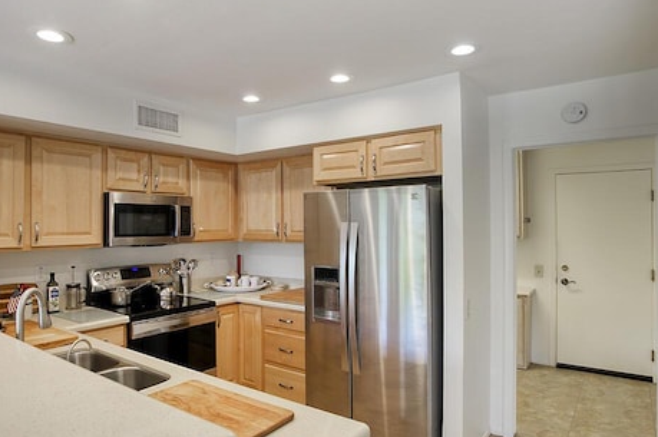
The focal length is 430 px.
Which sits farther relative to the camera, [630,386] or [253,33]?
[630,386]

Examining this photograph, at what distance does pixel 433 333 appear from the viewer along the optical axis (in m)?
2.61

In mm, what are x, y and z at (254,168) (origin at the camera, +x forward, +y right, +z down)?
(3909, -692, -460)

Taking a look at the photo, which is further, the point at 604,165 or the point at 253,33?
the point at 604,165

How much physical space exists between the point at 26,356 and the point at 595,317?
4.77m

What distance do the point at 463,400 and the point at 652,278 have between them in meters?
2.69

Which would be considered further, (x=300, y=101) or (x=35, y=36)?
(x=300, y=101)

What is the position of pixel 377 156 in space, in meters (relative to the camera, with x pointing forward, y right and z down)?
(2.94, 0.32, -0.42)

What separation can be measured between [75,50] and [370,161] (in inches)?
73.1

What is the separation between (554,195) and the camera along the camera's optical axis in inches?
179

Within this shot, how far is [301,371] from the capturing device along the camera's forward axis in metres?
3.20

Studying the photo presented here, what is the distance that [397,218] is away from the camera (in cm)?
262

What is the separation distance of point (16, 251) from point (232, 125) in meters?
1.83

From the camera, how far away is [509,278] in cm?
305

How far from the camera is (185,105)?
3.18 meters

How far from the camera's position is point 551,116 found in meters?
2.91

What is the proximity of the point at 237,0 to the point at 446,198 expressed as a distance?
5.34ft

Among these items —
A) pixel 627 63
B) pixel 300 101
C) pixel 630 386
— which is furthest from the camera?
pixel 630 386

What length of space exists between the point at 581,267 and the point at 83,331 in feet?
14.5

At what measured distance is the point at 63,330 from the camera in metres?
2.33

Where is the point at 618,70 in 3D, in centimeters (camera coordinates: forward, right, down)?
(261, 168, -86)

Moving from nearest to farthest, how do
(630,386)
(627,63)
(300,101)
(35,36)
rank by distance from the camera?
1. (35,36)
2. (627,63)
3. (300,101)
4. (630,386)

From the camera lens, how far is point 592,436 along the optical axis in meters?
3.09
